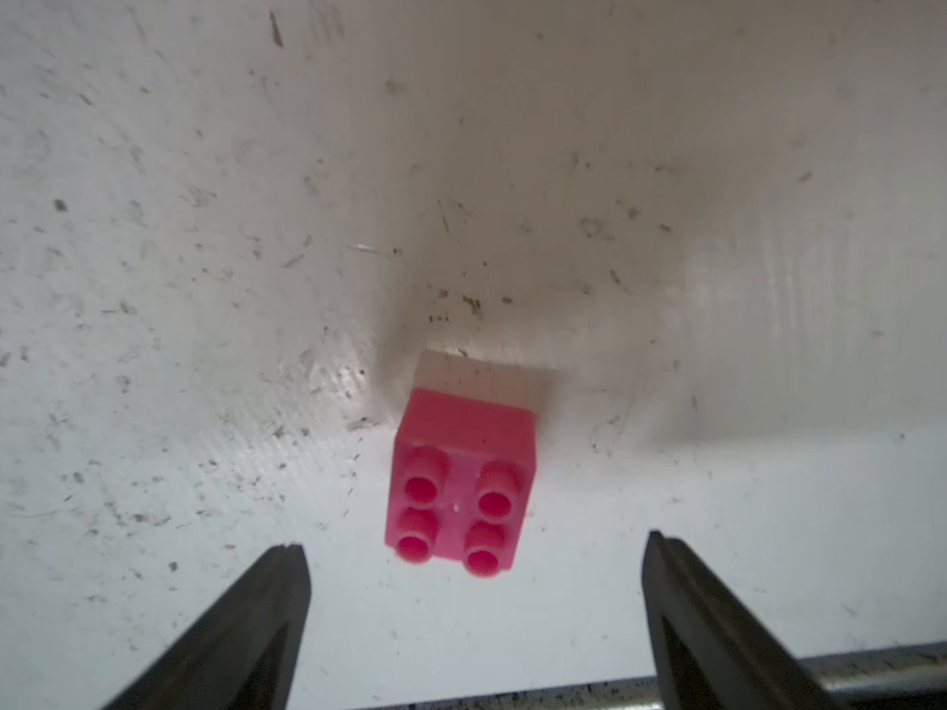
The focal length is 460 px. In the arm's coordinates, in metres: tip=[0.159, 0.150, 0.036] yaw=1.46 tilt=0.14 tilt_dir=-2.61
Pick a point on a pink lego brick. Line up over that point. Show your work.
Pink lego brick: pixel (459, 487)
Going straight down, the gripper lands at: (474, 534)
Offset right in the picture ~ -0.003 m
Offset up in the picture ~ 0.010 m
Picture right, in the arm's axes = (cos(yaw), sin(yaw)) = (cos(1.46), sin(1.46)) = (0.111, 0.994)
Picture up, in the arm's axes = (-sin(yaw), cos(yaw)) = (-0.994, 0.111)
Move = offset right * picture right + offset up * picture up = -0.003 * (0.111, 0.994) + 0.010 * (-0.994, 0.111) = (-0.010, -0.002) m
Target = tip + move = (0.159, 0.150) + (-0.010, -0.002) = (0.149, 0.148) m
Length of the move = sqrt((-0.010)**2 + (-0.002)**2) = 0.010 m
Already lined up (within 0.02 m)? 0.010 < 0.02, so yes
